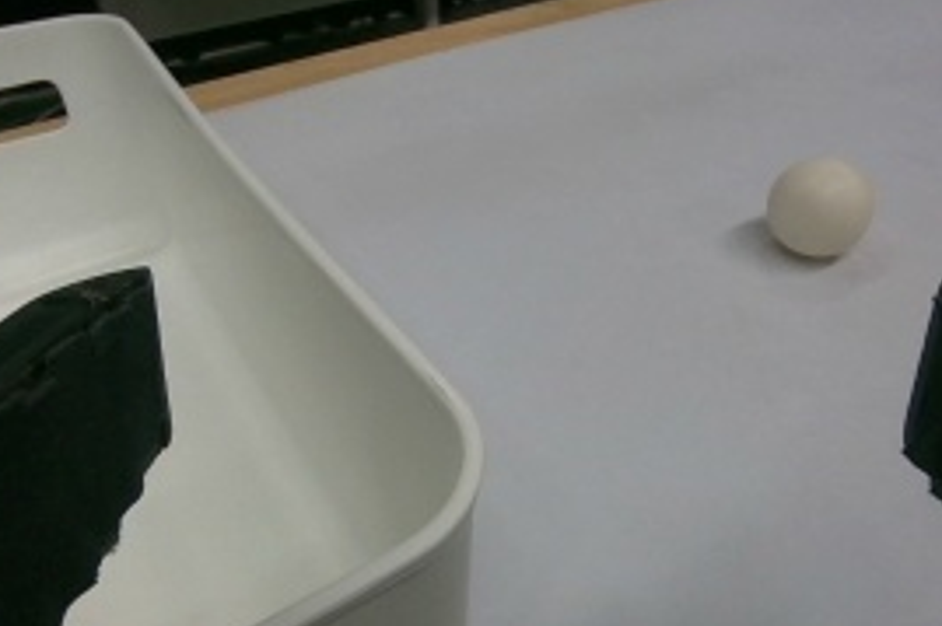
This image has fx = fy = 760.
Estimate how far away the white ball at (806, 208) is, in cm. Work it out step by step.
Physical size: about 3.9 cm
Edge pixels: (768, 208), (873, 208)
Size in the image = 873 - 768 = 105 px
Depth = focal length * physical size / size in the image = 760 * 3.9 / 105 = 28.2 cm
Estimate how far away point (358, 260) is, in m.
0.32
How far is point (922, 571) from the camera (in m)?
0.20
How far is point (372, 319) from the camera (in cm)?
14.0
